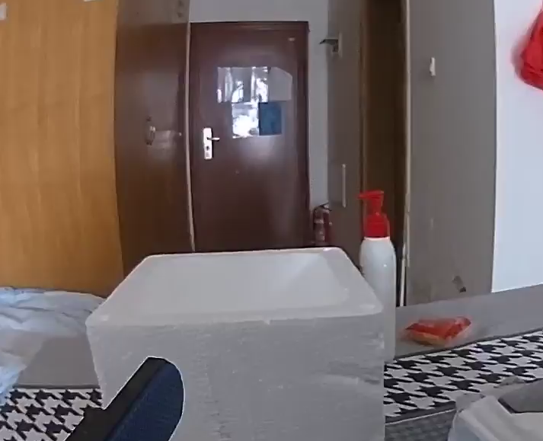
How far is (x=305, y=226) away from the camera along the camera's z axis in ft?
13.722

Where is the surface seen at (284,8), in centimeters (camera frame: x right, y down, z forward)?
(4.7, -186.4, 386.8)

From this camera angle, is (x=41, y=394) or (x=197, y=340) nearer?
(x=197, y=340)

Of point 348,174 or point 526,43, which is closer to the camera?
point 526,43

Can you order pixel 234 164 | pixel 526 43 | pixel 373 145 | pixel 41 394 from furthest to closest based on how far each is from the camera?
1. pixel 234 164
2. pixel 373 145
3. pixel 526 43
4. pixel 41 394

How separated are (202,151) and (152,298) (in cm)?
376.8

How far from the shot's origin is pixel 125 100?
1.606m

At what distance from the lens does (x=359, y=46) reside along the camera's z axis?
2.997 meters

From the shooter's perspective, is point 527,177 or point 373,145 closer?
point 527,177

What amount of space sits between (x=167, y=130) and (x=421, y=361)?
8.228 ft

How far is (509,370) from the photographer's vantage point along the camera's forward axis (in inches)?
18.22

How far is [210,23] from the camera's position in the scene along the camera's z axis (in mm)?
3828

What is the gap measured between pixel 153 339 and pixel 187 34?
3.955m

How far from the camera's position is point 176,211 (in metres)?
3.096

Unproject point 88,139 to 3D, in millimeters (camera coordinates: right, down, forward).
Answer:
(-610, -260, 1447)

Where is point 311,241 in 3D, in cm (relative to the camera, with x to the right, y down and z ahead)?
(35.2, 19.0, 417.5)

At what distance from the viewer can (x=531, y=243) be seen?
5.026 ft

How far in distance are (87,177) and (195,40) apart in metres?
2.757

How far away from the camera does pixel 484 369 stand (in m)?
0.478

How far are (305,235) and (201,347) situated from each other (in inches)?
155.36

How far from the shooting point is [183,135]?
3783 millimetres

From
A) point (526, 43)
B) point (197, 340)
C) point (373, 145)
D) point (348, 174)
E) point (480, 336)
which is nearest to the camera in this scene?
point (197, 340)

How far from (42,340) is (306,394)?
116.8 cm
